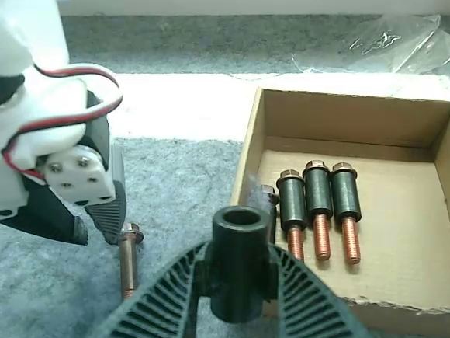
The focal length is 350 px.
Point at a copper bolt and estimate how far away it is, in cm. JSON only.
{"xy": [351, 239], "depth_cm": 22.9}
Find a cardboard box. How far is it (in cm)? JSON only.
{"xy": [424, 277], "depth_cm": 22.4}
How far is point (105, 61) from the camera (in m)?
0.373
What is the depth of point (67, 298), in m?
0.218
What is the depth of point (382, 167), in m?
0.279
